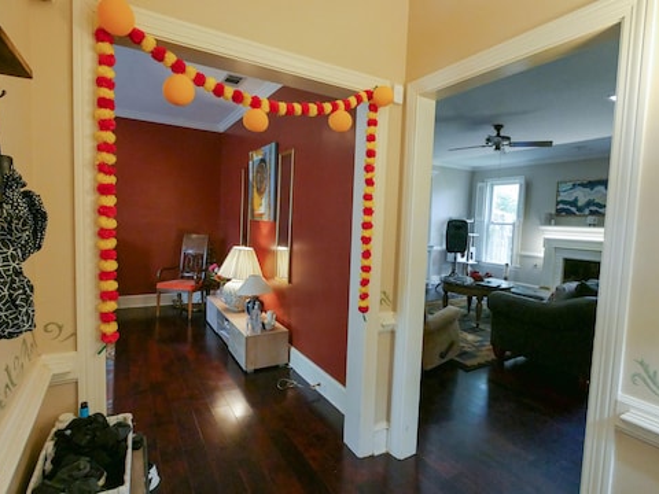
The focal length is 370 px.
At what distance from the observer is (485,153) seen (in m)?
6.69

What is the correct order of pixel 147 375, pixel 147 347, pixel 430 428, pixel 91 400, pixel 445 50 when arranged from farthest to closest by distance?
1. pixel 147 347
2. pixel 147 375
3. pixel 430 428
4. pixel 445 50
5. pixel 91 400

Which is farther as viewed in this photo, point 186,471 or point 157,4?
point 186,471

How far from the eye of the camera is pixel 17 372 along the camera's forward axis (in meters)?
1.14

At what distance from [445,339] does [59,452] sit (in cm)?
302

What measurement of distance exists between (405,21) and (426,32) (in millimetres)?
196

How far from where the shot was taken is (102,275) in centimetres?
143

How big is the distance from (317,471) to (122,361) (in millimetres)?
2280

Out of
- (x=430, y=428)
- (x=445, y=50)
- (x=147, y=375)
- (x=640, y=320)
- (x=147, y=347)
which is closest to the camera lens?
(x=640, y=320)

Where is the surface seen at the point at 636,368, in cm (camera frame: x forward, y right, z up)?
(116, 98, -39)

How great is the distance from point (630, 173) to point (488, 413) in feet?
7.12

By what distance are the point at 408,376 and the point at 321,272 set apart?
1122 mm

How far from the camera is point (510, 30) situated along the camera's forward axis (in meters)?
1.57

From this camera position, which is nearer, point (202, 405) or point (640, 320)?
point (640, 320)

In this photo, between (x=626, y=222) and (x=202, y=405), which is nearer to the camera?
(x=626, y=222)

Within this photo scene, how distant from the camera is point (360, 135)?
212 centimetres

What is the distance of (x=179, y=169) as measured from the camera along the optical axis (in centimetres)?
551

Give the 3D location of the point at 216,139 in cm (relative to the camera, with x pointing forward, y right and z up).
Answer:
(574, -174, 166)

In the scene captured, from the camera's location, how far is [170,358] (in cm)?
355

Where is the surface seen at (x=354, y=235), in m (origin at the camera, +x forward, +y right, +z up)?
(2.20, 0.15, 0.07)

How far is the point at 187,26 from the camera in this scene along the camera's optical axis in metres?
1.54

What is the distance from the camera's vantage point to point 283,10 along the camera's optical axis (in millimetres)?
1761

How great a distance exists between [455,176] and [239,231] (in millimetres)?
5402
